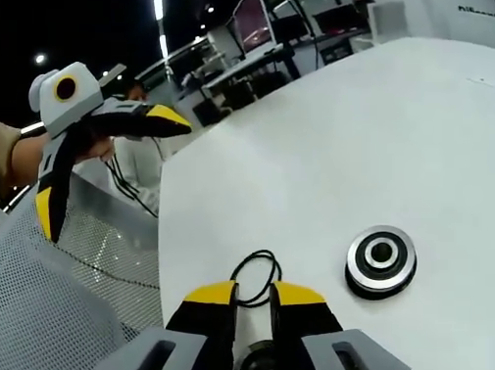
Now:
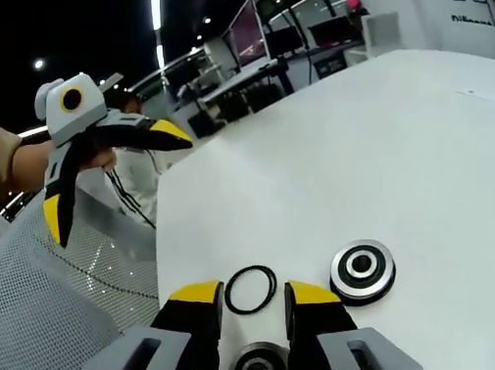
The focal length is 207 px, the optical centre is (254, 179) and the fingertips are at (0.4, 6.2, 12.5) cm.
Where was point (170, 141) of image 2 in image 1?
[168, 126]
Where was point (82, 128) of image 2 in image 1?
[77, 118]
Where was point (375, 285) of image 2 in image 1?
[396, 276]
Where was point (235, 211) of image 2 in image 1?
[241, 197]
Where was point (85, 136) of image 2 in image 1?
[81, 126]
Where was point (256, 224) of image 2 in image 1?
[263, 210]
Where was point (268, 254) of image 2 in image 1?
[276, 242]
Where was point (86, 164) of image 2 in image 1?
[83, 155]
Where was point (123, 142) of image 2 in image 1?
[120, 130]
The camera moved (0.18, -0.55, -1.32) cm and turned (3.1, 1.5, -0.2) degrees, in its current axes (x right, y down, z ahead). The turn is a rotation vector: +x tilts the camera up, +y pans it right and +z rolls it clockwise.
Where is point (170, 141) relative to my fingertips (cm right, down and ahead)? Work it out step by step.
Same point in image 1: (168, 126)
Lens distortion: small
With the camera's turn undone = (168, 126) rotated by (-3.1, -1.5, 0.2) degrees = (163, 137)
Disparity in x = 163 - 170 = -7 px, too small to triangulate
Estimated depth ≈ 18.3 cm
Right of the camera ≈ -8.0 cm
Down from the camera ≈ -3.6 cm
Offset = (right, down, depth) - fingertips = (-8.0, -3.6, 18.3) - (0.4, 6.2, 12.5) = (-8.4, -9.8, 5.8) cm
Would closing now pinch that exact spot? no
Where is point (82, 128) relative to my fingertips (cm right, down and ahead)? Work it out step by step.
Same point in image 1: (77, 118)
Lens distortion: large, but it mostly cancels out here
With the camera's turn undone = (77, 118) rotated by (-3.1, -1.5, 0.2) degrees = (70, 128)
Disparity in x = 70 - 82 = -12 px
Pixels from centre = 70 - 254 = -184 px
Depth = (focal length · move right - pixels from centre · move ahead) / disparity = (207 · 0.18 - (-184) · (-1.32)) / (-12) = (37.26 - 242.88) / (-12) = -205.62 / (-12) = 17.1 cm
Right of the camera ≈ -19.5 cm
Down from the camera ≈ -5.8 cm
Offset = (right, down, depth) - fingertips = (-19.5, -5.8, 17.1) - (0.4, 6.2, 12.5) = (-19.9, -12.0, 4.6) cm
Would closing now pinch that exact spot? no
